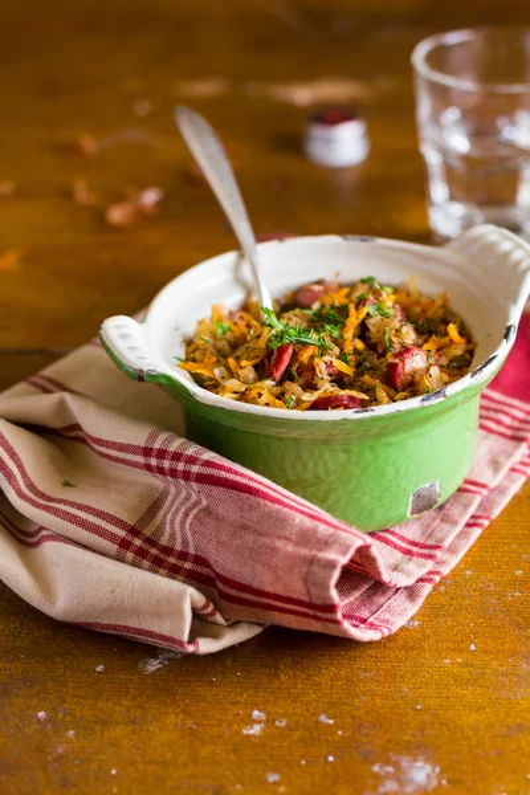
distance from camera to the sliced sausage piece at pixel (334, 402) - 27.7 inches
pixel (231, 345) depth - 30.0 inches
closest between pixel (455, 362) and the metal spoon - Pixel (455, 362)
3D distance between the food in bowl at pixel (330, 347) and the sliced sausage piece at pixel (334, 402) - 1.6 inches
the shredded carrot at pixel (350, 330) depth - 29.4 inches
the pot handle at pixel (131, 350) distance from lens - 27.7 inches
